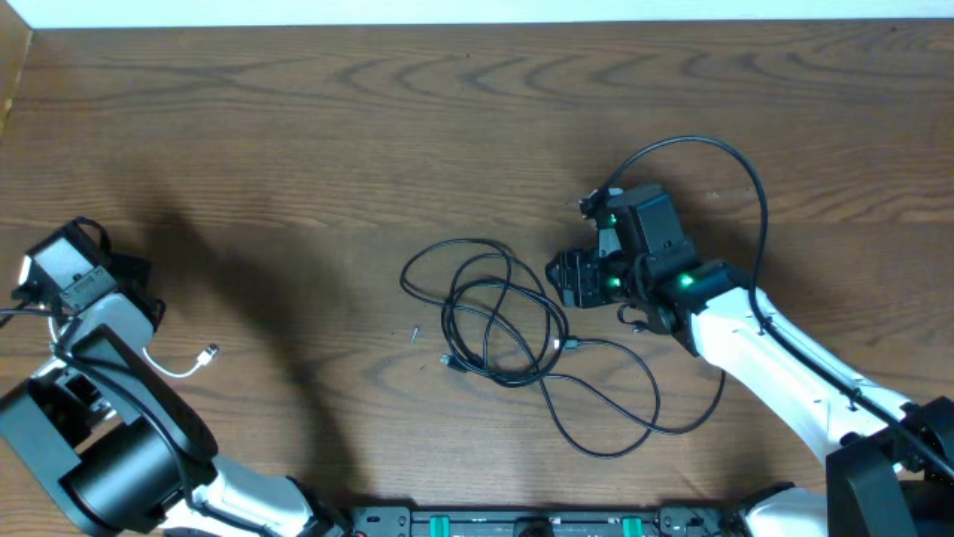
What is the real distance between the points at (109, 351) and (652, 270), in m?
0.463
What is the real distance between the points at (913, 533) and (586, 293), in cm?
39.5
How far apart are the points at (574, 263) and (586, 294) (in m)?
0.038
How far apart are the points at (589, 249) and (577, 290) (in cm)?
4.8
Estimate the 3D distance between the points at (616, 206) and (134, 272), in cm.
58.5
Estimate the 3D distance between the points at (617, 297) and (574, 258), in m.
0.064
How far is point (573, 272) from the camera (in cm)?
77.6
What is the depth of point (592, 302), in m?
0.767
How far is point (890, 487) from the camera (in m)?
0.418
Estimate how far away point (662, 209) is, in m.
0.641
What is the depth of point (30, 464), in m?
0.455
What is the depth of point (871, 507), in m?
0.417
